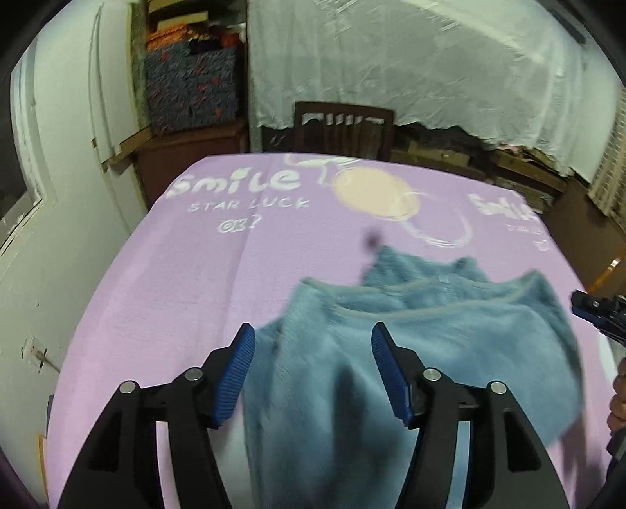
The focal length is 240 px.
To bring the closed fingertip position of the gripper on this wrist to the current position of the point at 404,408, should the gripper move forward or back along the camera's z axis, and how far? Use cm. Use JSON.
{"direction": "back", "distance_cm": 6.6}

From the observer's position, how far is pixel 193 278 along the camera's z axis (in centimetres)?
24.4

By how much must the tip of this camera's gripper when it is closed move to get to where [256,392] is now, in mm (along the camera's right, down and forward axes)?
(-40, 53, 18)

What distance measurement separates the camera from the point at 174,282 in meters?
0.238

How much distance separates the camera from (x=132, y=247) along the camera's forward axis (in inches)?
10.72

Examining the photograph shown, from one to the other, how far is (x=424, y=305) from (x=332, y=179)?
28.9 centimetres

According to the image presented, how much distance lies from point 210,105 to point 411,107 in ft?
3.009

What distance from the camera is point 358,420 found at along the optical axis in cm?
12.5

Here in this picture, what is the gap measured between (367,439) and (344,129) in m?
0.920

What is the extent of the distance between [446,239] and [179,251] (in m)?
0.379

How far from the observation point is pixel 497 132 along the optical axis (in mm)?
784

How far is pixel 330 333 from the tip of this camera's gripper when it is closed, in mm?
48

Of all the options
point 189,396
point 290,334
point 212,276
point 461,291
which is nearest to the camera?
point 189,396

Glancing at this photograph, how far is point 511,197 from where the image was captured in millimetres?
467

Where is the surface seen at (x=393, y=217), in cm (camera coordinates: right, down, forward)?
(12.1, -7.4, 35.0)

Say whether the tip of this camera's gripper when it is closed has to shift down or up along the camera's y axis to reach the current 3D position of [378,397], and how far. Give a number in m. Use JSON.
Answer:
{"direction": "down", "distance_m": 0.048}

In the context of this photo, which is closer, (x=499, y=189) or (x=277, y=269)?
(x=277, y=269)

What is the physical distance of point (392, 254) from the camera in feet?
0.738

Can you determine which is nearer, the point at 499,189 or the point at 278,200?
the point at 278,200

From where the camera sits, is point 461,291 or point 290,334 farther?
point 461,291

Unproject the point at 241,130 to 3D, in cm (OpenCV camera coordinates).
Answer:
(-33.1, -61.7, 93.8)

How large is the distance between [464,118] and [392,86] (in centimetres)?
38.1

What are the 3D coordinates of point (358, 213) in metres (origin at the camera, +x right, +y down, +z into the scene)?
(0.066, -0.078, 0.348)

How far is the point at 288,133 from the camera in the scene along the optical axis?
932 mm

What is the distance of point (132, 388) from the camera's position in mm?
58

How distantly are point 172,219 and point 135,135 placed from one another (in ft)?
3.330

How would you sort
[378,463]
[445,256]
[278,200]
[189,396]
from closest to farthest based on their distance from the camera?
[189,396], [378,463], [445,256], [278,200]
